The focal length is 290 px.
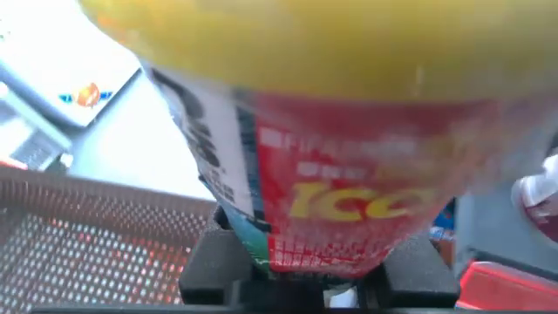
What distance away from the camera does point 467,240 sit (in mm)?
206

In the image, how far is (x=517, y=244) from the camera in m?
0.200

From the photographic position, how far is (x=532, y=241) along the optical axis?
20.0 cm

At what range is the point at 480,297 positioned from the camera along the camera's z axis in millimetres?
208

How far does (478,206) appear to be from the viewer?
219 millimetres

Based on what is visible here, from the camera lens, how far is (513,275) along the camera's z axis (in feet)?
0.635

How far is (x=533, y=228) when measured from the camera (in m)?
0.202

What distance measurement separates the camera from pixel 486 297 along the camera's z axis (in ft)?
0.678

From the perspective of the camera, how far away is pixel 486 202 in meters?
0.220
